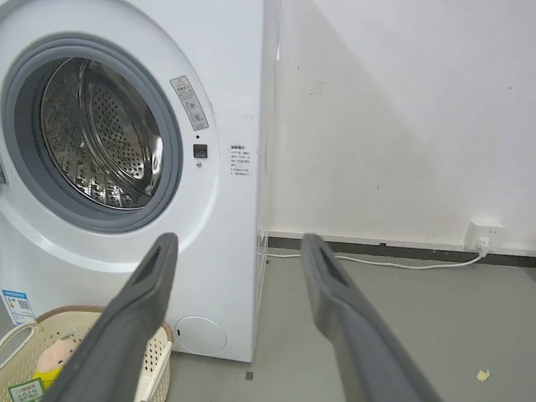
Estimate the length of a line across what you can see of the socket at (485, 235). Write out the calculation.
Real span ≈ 11.5 cm
Opposite edges: (466, 234), (505, 237)
Span in pixels = sqrt((505 - 466)^2 + (237 - 234)^2) = 39 px
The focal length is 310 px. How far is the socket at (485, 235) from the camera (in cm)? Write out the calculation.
Depth = focal length * real span / span in pixels = 310 * 11.5 / 39 = 91.4 cm
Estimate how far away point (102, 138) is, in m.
0.794
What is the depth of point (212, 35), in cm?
40.7
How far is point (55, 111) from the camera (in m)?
0.638
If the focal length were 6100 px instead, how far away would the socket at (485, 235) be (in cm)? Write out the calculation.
Depth = focal length * real span / span in pixels = 6100 * 11.5 / 39 = 1798.7 cm
